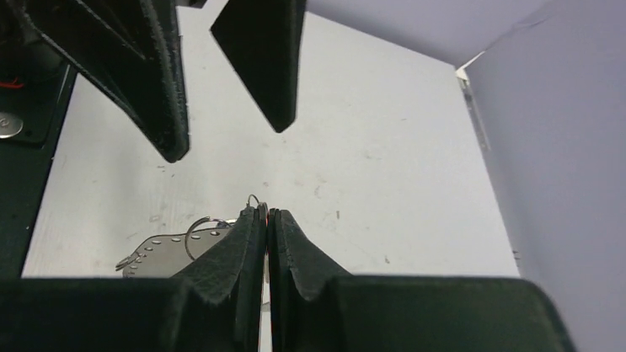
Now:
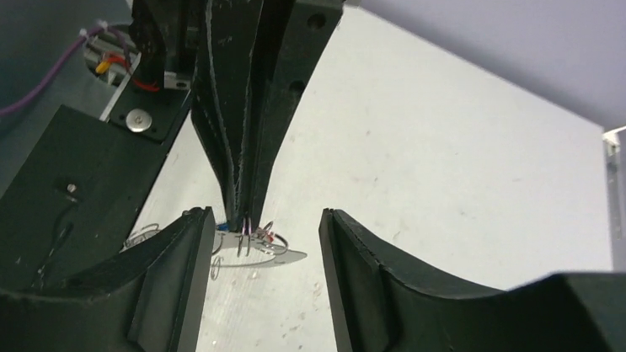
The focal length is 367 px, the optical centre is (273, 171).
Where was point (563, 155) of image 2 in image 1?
[432, 93]
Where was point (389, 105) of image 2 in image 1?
hidden
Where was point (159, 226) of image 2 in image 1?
[64, 240]
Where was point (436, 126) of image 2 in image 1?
[326, 84]
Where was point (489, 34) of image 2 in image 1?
out of view
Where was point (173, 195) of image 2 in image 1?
[71, 203]
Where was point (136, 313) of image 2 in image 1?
on the gripper
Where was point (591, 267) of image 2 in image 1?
[475, 180]
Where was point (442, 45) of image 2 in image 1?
[313, 12]
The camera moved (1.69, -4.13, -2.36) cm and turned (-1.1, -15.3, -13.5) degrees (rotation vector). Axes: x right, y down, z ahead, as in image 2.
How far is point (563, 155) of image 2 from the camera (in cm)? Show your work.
Match in image 1: (432, 93)
Lens distortion: small
With the camera's turn undone = (432, 93) rotated by (1.1, 15.3, 13.5) degrees = (586, 130)
Disparity in y = 130 - 155 = -25 px
Pixels from centre = 130 - 171 = -41 px
Depth = (focal length * move down - pixels from centre * move ahead) / disparity = (367 * (-4.13) - (-41) * (-2.36)) / (-25) = (-1515.71 - 96.76) / (-25) = -1612.47 / (-25) = 64.5 cm
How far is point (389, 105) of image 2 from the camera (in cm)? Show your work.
Match in image 1: hidden, so can't triangulate
Depth by eye ~ 56.3 cm
